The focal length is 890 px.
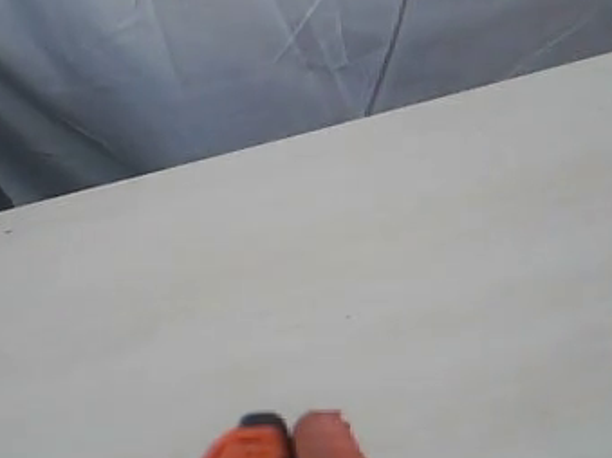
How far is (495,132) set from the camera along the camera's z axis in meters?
0.633

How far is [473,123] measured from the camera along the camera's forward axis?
0.653 meters

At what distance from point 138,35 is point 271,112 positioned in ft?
0.470

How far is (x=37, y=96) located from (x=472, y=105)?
0.460 meters

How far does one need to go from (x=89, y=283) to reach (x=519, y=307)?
274 millimetres

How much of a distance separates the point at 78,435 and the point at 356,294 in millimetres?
165

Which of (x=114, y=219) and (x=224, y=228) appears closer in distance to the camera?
(x=224, y=228)

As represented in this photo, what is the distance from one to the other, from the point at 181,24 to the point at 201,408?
46.5 cm

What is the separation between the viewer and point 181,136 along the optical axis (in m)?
0.871

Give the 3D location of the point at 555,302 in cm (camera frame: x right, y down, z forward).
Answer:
(12.4, 3.7, 44.7)

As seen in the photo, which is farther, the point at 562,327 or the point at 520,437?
the point at 562,327

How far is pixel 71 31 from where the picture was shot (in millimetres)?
825

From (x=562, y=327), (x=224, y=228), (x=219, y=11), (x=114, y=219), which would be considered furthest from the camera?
(x=219, y=11)

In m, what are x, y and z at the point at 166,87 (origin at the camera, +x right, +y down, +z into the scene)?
(-0.132, -0.134, 0.840)

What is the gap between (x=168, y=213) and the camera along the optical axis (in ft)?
2.079

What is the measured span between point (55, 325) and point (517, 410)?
0.285 metres

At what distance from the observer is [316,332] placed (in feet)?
1.537

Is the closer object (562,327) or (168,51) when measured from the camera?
(562,327)

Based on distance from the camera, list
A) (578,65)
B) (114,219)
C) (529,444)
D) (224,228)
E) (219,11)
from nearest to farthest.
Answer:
(529,444)
(224,228)
(114,219)
(578,65)
(219,11)

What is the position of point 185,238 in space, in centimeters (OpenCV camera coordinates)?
(-8.1, 0.7, 59.5)

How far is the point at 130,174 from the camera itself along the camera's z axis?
941 millimetres

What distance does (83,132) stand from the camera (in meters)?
0.923

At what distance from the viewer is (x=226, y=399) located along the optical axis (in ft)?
1.435
